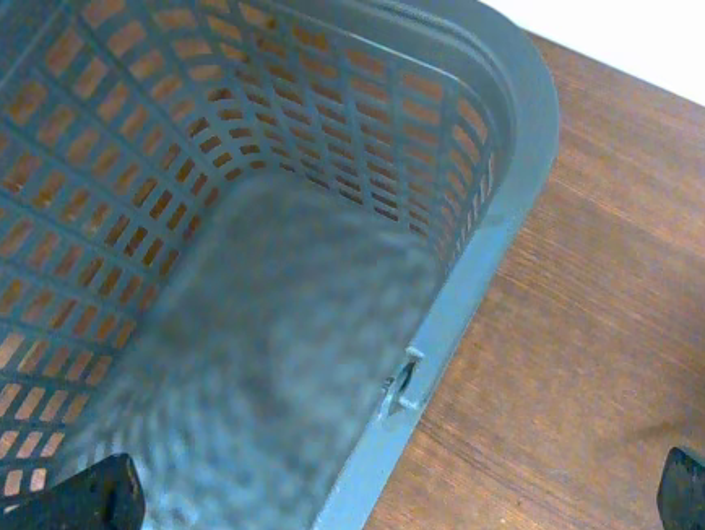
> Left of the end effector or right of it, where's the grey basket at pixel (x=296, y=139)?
left
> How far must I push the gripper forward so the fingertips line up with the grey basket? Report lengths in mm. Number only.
366
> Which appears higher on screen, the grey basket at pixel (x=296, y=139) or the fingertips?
the grey basket at pixel (x=296, y=139)
